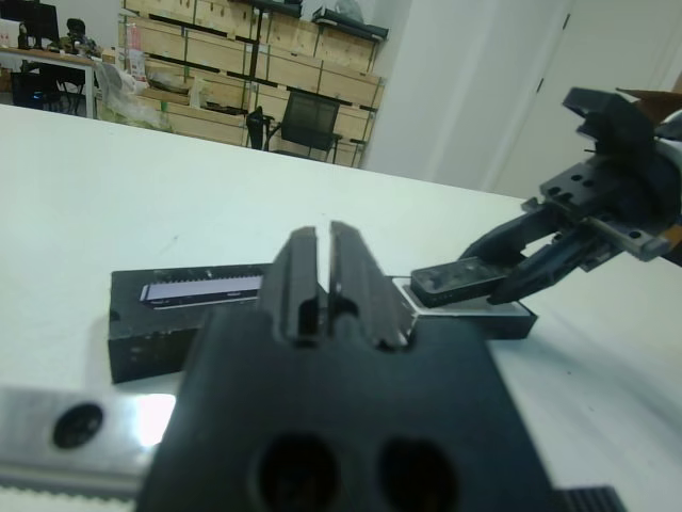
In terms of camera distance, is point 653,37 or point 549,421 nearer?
point 549,421

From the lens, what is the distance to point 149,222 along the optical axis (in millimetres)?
291

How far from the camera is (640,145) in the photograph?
0.624 feet

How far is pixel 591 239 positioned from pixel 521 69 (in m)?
2.505

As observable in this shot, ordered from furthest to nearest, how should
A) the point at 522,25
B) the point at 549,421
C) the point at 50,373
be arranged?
the point at 522,25
the point at 549,421
the point at 50,373

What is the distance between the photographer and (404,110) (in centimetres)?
198.5

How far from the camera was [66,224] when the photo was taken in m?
0.256

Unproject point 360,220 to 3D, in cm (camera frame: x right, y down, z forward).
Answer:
(5.1, -5.0, 41.8)

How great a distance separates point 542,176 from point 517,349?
2.400 meters

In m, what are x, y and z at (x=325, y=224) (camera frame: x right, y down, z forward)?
(0.004, -0.040, 0.376)

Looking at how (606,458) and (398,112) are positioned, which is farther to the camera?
(398,112)

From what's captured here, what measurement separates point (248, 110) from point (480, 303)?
1967mm

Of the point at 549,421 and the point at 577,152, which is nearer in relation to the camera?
the point at 549,421

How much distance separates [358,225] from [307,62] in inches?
71.50

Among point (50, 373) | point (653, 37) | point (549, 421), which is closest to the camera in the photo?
point (50, 373)

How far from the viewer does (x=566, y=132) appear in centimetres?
199.3

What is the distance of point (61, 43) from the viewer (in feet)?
7.014

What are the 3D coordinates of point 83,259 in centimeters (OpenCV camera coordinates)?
(-16.6, 0.1, 21.8)

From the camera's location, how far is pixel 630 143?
0.189 meters

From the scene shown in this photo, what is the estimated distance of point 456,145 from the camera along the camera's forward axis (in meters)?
2.181

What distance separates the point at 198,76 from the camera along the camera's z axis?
1.830 meters

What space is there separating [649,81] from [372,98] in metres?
1.496

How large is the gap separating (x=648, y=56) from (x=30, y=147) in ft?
8.656
